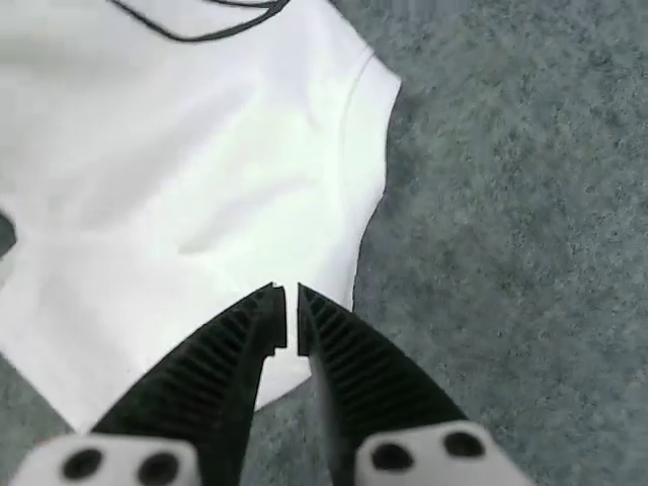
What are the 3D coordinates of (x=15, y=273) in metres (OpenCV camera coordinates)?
(-0.133, 0.017, 0.203)

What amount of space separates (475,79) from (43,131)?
199 mm

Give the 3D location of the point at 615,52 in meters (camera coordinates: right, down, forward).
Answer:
(0.153, -0.095, 0.237)

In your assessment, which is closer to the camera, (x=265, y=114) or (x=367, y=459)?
(x=367, y=459)

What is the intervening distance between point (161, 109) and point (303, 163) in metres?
0.067

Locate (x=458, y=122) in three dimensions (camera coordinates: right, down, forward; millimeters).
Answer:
(69, -57, 228)

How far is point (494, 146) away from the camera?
0.764ft

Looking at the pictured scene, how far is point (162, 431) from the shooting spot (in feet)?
0.264

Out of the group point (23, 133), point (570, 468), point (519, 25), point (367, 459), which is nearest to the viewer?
point (367, 459)

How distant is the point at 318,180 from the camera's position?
0.217m

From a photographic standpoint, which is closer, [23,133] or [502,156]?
[23,133]

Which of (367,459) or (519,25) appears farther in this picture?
(519,25)

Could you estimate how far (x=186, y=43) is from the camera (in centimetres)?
20.1

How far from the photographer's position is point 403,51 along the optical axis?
219mm

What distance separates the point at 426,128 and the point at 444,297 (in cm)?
8.7

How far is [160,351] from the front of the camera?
219 mm

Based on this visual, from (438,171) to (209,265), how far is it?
0.122m

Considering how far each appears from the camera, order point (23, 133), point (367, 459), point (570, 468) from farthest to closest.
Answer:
point (570, 468), point (23, 133), point (367, 459)

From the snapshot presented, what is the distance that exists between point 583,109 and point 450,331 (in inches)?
5.28

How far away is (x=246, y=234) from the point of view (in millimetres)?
215

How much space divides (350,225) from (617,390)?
18.8 cm

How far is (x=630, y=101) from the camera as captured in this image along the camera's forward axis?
242mm

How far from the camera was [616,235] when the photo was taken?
9.90 inches
